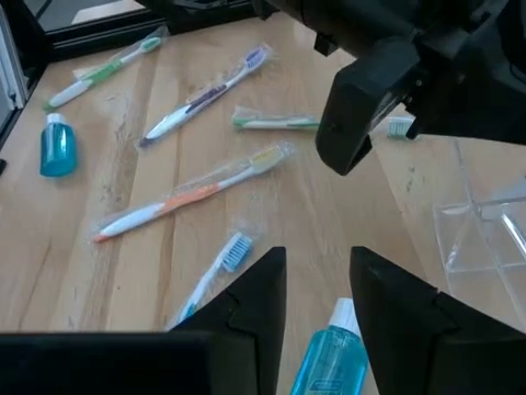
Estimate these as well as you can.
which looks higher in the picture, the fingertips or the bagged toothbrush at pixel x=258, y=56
In the picture, the bagged toothbrush at pixel x=258, y=56 appears higher than the fingertips.
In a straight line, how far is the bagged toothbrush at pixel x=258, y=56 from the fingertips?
Something like 37.0 centimetres.
